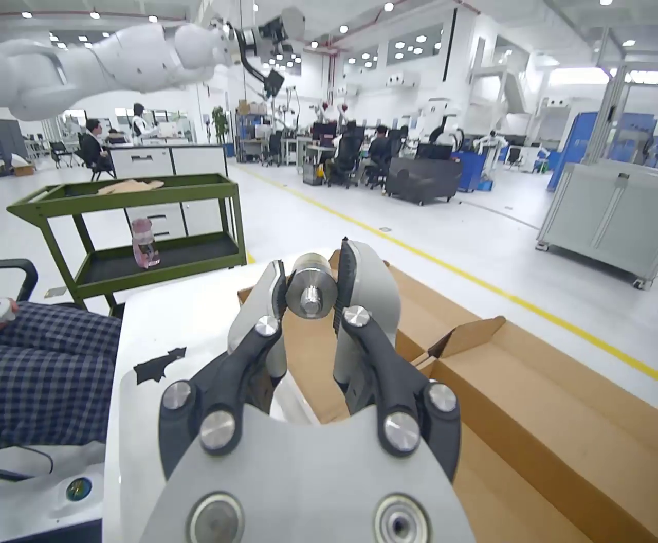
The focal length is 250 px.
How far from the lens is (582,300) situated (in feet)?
4.934

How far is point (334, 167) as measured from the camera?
4.271m

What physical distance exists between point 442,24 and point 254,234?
17.123ft

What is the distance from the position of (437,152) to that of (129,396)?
12.894 ft

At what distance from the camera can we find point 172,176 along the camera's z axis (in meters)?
1.092

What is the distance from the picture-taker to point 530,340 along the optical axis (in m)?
0.450

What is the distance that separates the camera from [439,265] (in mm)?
1918

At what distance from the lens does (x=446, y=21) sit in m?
3.988

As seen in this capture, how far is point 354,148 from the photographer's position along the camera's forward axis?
408.5cm

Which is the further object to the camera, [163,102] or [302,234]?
[163,102]

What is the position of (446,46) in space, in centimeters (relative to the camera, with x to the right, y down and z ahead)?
(224.9, -390.4, 412.0)

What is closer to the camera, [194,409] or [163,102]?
[194,409]

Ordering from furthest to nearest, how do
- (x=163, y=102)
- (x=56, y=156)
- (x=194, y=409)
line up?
(x=163, y=102), (x=56, y=156), (x=194, y=409)

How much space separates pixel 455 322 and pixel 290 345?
36.9 cm

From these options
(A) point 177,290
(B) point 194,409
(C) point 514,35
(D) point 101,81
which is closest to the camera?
(B) point 194,409

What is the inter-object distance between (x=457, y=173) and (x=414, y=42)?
3.417 m

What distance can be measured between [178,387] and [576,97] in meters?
6.258

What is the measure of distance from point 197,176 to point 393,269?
38.63 inches

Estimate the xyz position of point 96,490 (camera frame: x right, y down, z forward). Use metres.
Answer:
(-0.437, 0.443, 0.418)

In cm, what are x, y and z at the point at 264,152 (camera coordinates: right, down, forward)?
(-134.6, -256.8, 568.3)

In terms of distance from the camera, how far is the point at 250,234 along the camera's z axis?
2.405m

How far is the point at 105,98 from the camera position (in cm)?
464.5

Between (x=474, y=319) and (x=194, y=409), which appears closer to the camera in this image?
(x=194, y=409)
